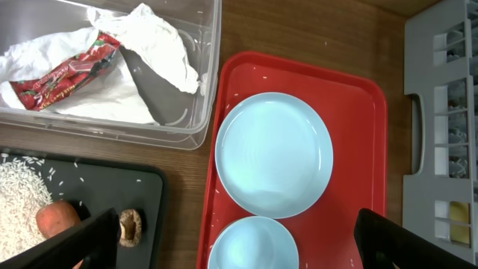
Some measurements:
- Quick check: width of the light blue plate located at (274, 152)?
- The light blue plate located at (274, 152) has a width of 7.2 inches.
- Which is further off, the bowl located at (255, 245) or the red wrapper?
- Measured from the camera, the farther of the bowl located at (255, 245) and the red wrapper is the bowl.
